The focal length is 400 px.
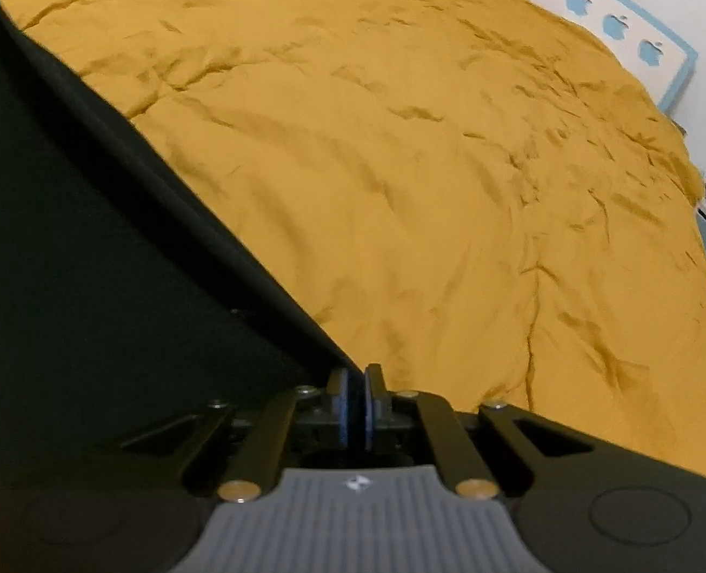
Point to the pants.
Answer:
(67, 250)

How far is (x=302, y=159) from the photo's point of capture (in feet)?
0.893

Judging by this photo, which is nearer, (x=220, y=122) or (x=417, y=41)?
(x=220, y=122)

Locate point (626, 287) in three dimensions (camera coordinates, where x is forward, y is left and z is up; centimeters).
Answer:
(32.8, -26.3, -0.2)

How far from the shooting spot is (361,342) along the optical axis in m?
0.193

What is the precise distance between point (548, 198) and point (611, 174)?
25.6 centimetres

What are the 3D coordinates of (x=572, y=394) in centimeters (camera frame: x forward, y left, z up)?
(21.3, -13.2, -6.6)

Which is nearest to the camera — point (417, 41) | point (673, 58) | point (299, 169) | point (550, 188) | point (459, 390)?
point (459, 390)

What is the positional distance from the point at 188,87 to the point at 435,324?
0.291 metres

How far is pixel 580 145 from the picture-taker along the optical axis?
0.548 m

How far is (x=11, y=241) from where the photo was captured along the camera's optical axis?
15.2 centimetres

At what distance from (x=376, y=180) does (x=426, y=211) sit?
42mm

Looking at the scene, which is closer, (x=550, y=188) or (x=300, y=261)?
(x=300, y=261)

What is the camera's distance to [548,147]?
47.3cm

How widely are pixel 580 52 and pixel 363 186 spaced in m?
1.035

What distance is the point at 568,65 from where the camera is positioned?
32.44 inches

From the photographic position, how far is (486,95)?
514mm

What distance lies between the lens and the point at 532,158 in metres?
0.420
